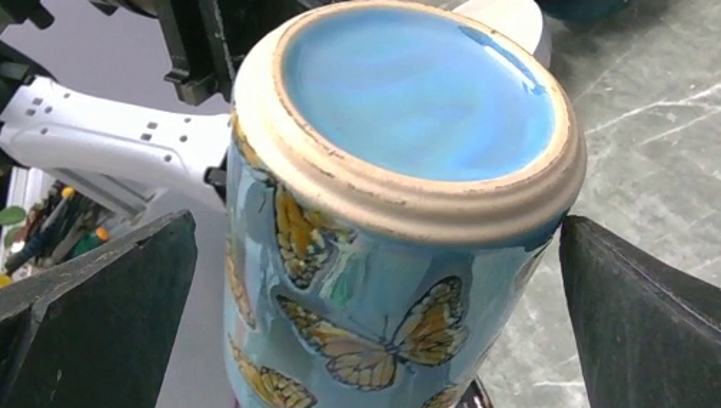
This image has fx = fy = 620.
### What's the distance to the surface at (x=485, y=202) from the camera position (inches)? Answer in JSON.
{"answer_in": 4.6}

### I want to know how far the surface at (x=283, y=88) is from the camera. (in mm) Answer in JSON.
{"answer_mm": 128}

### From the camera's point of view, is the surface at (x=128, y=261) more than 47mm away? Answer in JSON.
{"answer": true}

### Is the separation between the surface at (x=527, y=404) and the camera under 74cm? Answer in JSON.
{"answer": true}

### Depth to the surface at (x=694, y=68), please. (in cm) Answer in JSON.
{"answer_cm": 44.1}

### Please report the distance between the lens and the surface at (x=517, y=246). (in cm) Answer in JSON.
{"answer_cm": 12.3}

